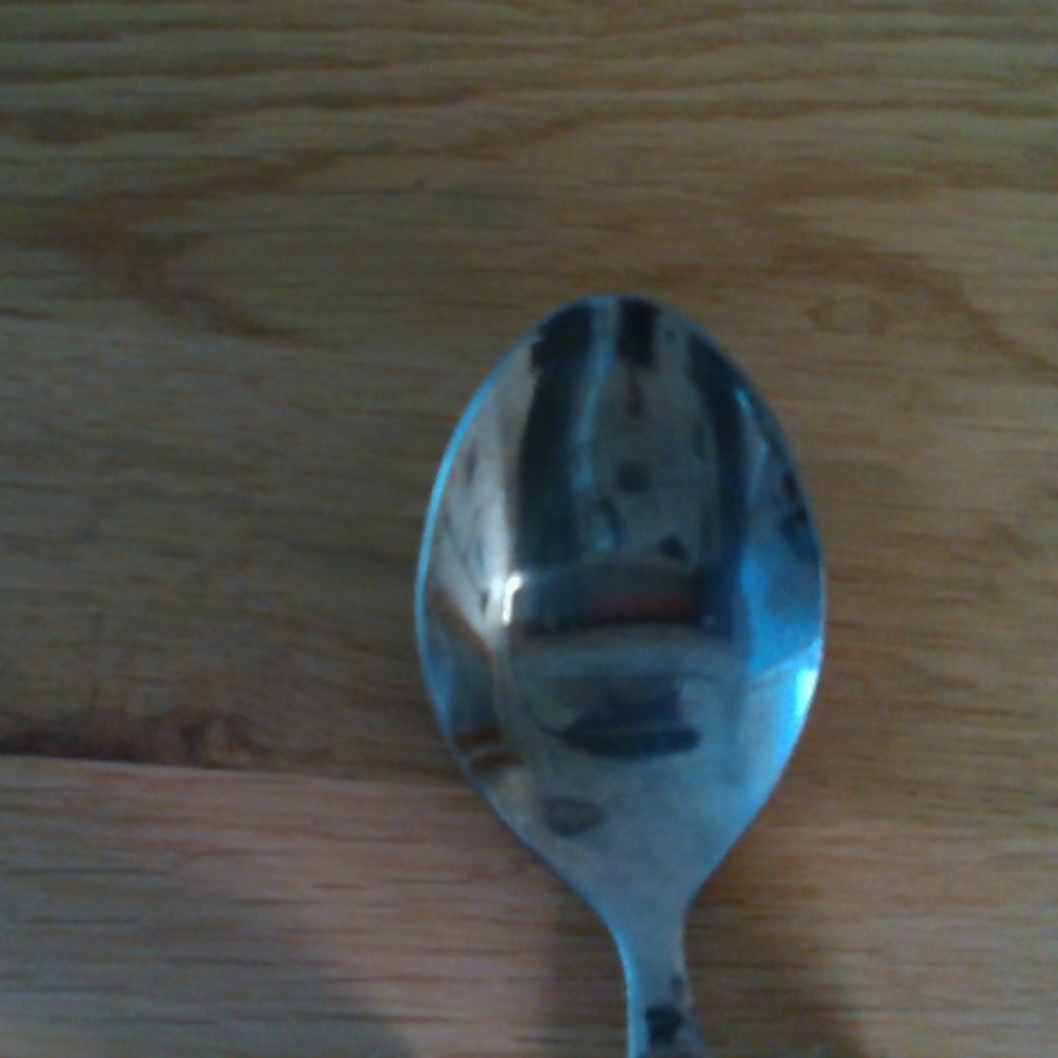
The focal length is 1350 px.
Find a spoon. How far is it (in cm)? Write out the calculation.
Pixel: (620, 600)
Edges: (417, 610), (800, 727)
Span in pixels = √((800 - 417)² + (727 - 610)²) = 400 px
Real span ≈ 3.8 cm
Distance = focal length · real span / span in pixels = 1350 · 3.8 / 400 = 12.8 cm
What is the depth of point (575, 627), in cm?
12.4
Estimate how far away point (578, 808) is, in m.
0.13
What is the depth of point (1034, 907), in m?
0.14
